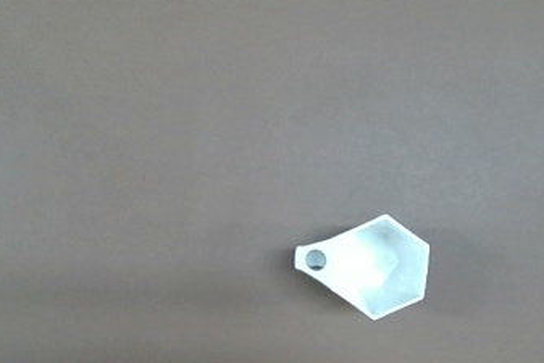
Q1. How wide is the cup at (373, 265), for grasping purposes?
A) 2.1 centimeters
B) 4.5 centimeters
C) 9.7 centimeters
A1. C

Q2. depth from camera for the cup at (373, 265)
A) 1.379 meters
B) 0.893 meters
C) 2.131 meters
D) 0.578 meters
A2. D

